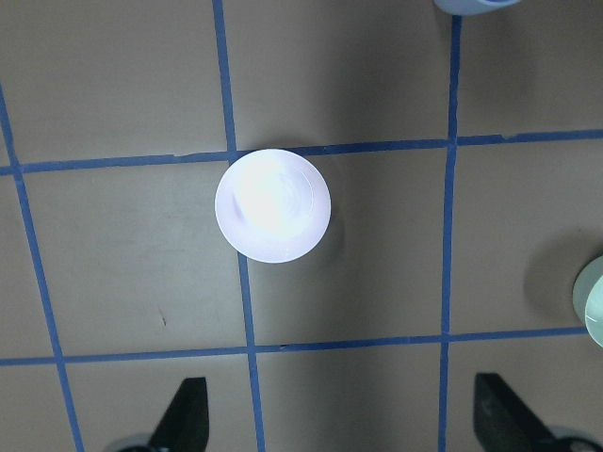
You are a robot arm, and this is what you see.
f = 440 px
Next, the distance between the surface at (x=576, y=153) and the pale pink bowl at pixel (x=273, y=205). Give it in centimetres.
It comes to 34.0 cm.

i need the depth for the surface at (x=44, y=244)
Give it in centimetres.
It's about 50.7 cm away.

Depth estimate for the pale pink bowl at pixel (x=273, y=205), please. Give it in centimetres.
Close to 49.4 cm.

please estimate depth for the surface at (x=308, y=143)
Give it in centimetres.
Roughly 47.7 cm from the viewpoint.

